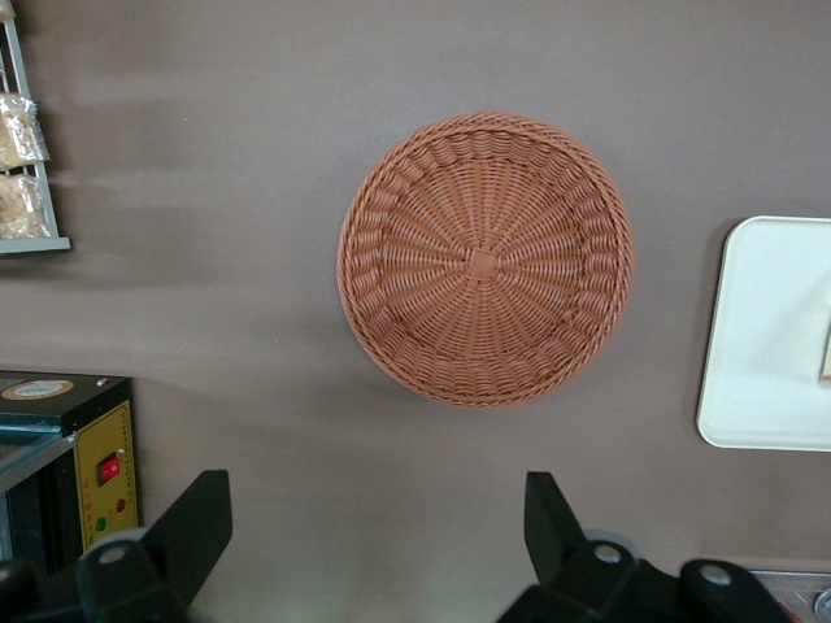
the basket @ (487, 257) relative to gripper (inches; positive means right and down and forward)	(+3.5, -2.1, +15.5)
